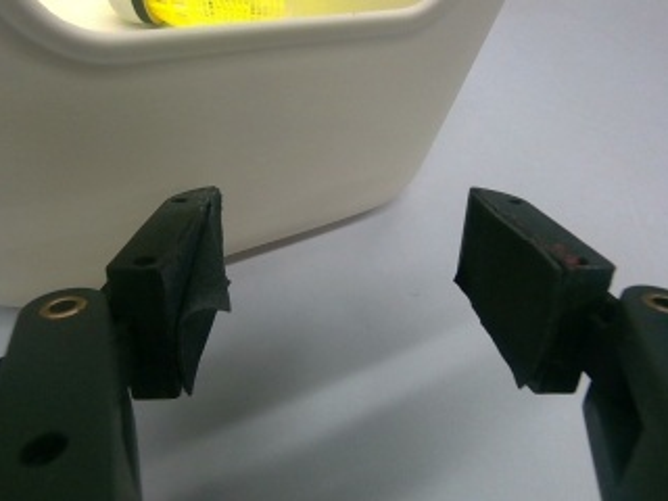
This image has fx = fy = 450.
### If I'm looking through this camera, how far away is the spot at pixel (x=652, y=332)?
0.067 metres.

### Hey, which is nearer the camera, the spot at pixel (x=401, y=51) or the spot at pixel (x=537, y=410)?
The spot at pixel (x=401, y=51).

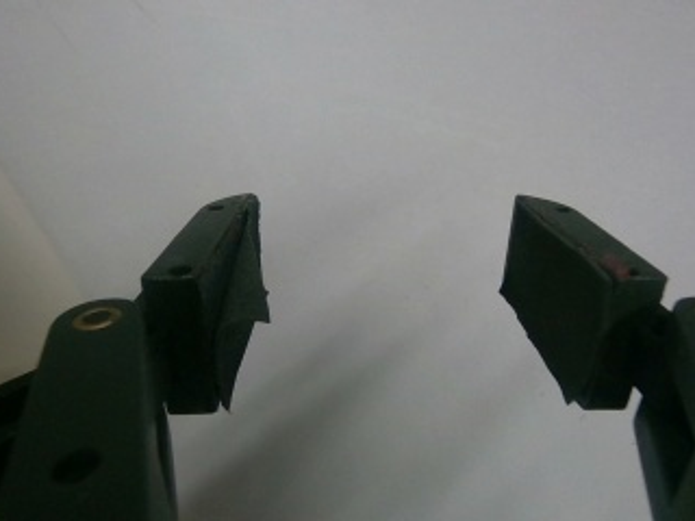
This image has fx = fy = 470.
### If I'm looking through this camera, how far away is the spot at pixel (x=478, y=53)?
0.201 metres.

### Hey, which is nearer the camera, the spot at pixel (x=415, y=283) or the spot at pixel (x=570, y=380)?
The spot at pixel (x=570, y=380).

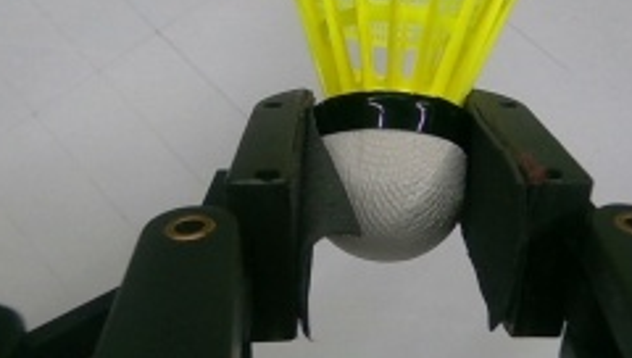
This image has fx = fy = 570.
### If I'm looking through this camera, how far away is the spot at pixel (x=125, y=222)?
0.220 metres.

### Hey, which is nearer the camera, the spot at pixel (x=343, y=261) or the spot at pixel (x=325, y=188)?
The spot at pixel (x=325, y=188).

